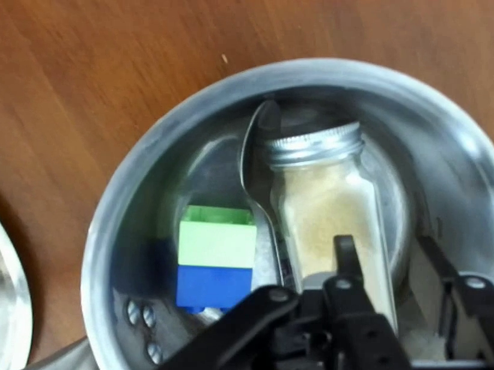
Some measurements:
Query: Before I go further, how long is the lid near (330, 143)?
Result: roughly 4 cm
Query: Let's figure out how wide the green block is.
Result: roughly 3 cm
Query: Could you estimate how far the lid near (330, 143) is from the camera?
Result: roughly 17 cm
